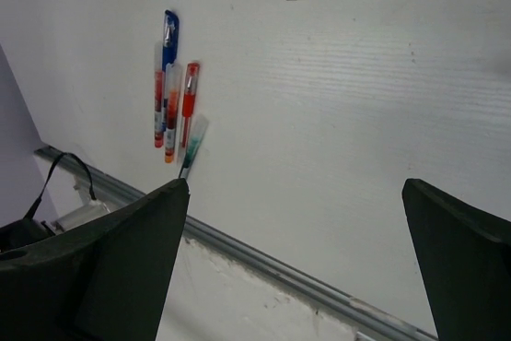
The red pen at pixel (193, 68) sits 24.0 cm from the gripper's fingertips.
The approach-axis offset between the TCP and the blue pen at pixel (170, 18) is 22.4 cm.
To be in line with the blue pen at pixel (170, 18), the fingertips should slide 11.7 cm left.
